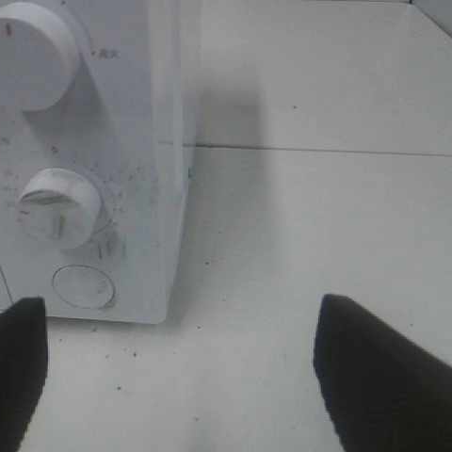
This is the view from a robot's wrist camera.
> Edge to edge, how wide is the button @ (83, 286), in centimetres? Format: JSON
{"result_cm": 3.6}
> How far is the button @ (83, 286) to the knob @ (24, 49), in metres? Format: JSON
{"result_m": 0.142}
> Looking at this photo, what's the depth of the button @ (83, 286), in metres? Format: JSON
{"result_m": 0.270}
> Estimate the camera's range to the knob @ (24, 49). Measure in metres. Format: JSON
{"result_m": 0.172}
